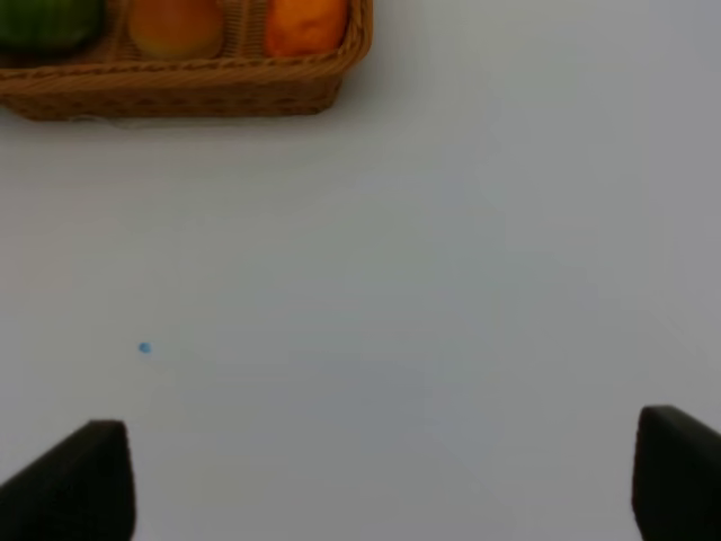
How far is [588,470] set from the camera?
0.356 m

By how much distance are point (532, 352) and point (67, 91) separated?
1.079ft

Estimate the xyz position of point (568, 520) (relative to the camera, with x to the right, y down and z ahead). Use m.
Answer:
(0.105, 0.122, 0.343)

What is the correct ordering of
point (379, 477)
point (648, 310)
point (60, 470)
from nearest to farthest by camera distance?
point (60, 470)
point (379, 477)
point (648, 310)

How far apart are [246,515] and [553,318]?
0.675ft

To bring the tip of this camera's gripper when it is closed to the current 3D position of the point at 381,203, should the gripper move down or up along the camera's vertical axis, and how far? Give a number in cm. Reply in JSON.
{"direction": "up", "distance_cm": 7.9}

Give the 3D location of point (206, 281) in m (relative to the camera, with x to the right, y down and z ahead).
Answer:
(-0.095, 0.004, 0.426)

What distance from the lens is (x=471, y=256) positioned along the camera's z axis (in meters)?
0.429

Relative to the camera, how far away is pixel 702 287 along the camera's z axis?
0.411 metres

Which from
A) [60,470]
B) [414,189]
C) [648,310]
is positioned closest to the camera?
[60,470]

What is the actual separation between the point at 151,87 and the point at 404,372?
23.8 cm

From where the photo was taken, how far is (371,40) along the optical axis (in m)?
0.438

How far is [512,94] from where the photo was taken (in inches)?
19.76

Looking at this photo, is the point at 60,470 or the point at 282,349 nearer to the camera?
the point at 60,470

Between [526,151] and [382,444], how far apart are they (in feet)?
0.756

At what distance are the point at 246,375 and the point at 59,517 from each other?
11.75 inches

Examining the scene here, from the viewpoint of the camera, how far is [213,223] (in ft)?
1.475

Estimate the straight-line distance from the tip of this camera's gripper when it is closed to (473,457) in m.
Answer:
0.257

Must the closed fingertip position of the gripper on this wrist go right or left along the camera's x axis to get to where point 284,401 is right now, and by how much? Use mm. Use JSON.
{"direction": "left", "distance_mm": 46}

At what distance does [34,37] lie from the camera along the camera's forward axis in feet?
1.569

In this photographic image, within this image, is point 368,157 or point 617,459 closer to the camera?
point 617,459

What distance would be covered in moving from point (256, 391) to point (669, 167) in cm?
31.0

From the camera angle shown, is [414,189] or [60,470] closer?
[60,470]

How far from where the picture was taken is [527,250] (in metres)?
0.430

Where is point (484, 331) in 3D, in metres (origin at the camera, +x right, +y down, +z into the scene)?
(0.074, 0.033, 0.400)

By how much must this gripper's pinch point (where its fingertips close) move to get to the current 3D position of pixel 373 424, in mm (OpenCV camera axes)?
(3, 51, 253)

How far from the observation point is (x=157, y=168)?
0.476m
